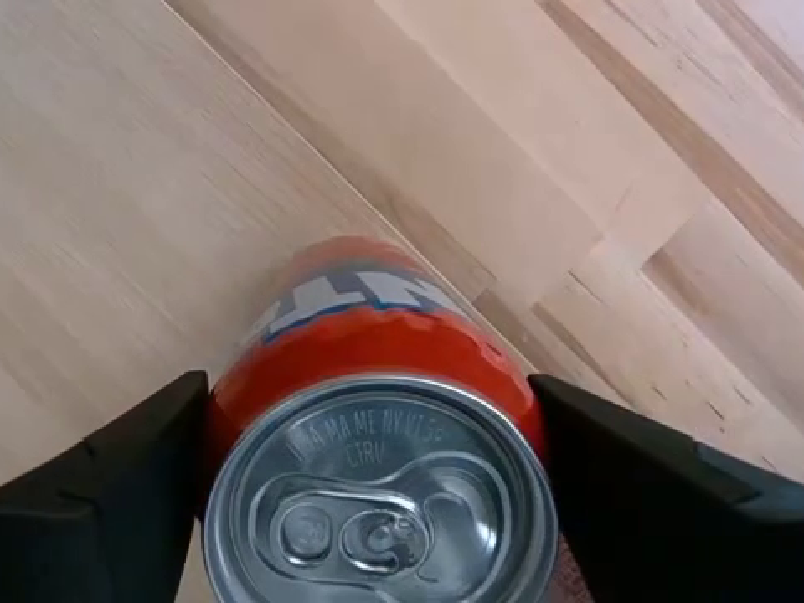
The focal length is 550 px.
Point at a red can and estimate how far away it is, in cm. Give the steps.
Location: (381, 496)
Opposite edges: (207, 420), (539, 418)
Apparent size = sqrt((539 - 207)**2 + (420 - 418)**2) = 332 px
Real size ~ 5.4 cm
Depth = focal length * real size / apparent size = 550 * 5.4 / 332 = 8.9 cm
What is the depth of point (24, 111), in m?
0.187
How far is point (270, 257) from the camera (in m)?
0.198
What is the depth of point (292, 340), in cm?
8.9
